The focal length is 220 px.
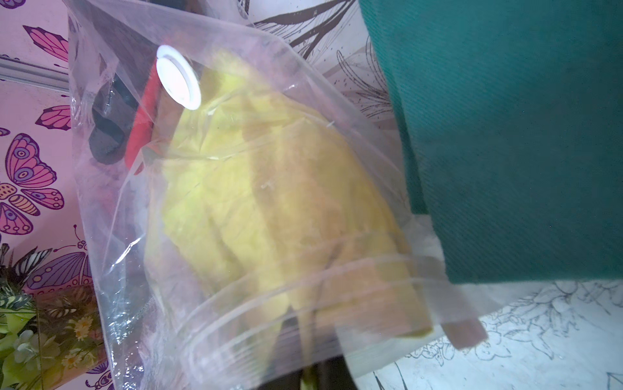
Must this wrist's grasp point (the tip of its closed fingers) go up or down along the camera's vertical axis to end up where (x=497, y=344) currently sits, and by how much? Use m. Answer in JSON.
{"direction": "down", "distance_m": 0.033}

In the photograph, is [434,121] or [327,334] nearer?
[327,334]

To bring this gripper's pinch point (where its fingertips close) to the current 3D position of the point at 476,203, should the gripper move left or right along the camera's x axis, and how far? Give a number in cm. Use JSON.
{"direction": "right", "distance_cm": 6.2}

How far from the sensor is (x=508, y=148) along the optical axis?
0.270ft

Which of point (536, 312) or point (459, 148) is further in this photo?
point (536, 312)

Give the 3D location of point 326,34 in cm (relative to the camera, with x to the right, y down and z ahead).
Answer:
(1.8, -12.7, 19.0)

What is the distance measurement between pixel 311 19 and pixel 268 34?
5.0 centimetres

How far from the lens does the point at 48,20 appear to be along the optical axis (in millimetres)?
440

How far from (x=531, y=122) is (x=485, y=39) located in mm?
35

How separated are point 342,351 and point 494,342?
124 mm

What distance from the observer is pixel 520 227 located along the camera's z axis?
0.07 meters

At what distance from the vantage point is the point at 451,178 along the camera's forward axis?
8.6cm

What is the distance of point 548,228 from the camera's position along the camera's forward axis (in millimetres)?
70

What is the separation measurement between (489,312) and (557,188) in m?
0.09

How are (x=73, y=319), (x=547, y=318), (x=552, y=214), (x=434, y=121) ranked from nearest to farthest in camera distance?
(x=552, y=214) < (x=434, y=121) < (x=547, y=318) < (x=73, y=319)

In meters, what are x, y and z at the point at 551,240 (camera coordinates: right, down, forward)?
(0.078, 0.014, 0.069)

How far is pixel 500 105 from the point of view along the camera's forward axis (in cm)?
8.5

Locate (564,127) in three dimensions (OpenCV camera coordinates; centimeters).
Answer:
(9.0, -2.0, 7.6)

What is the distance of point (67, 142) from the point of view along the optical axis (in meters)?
0.56

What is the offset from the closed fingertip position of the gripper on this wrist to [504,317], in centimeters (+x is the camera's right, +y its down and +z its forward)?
(11.4, 1.7, 3.1)

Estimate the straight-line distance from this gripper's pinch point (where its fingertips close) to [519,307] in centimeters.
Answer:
12.3

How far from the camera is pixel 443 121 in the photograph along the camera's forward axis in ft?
0.31

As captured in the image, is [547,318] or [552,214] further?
[547,318]

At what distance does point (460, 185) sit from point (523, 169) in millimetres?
20

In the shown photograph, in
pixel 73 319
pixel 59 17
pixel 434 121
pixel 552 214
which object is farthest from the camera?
pixel 59 17

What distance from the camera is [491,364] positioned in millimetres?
131

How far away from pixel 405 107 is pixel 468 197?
47mm
